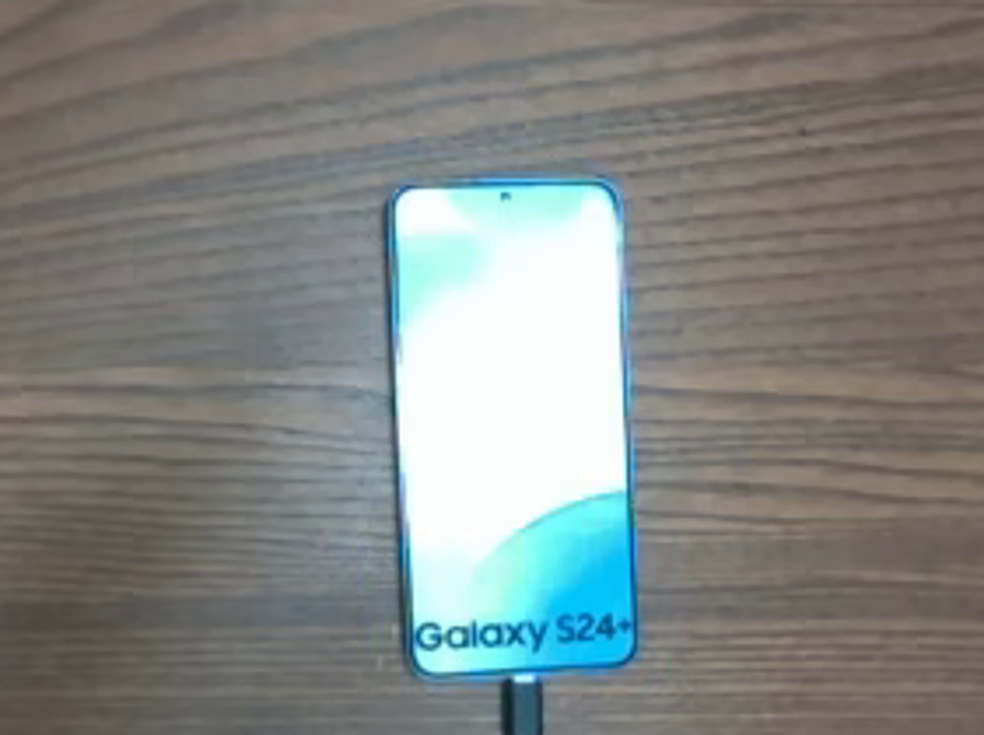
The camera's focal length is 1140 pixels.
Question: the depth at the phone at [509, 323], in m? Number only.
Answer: 0.363

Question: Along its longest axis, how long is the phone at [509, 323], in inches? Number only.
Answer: 6.1

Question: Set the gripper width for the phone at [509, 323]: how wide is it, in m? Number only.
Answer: 0.073

